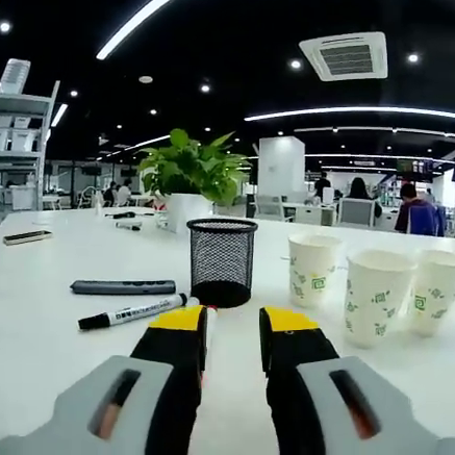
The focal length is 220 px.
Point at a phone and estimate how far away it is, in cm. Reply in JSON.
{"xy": [36, 235], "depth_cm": 45.1}
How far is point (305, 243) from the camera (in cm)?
27.3
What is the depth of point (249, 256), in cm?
25.4
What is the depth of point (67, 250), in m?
0.403
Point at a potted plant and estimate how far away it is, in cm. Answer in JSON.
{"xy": [196, 174], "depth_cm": 64.5}
